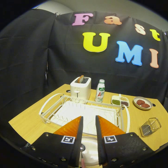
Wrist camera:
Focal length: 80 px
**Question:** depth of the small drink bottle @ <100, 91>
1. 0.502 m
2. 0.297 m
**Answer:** 1.

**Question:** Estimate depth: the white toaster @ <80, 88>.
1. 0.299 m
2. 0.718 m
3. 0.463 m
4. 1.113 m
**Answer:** 3.

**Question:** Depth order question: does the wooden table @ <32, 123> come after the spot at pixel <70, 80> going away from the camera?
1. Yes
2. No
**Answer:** 2.

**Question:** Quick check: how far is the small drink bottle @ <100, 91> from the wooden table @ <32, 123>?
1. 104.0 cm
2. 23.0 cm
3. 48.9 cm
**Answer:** 3.

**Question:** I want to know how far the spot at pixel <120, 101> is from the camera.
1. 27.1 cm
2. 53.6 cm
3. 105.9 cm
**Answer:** 2.

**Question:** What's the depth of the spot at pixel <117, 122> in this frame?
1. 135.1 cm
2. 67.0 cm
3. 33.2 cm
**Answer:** 3.

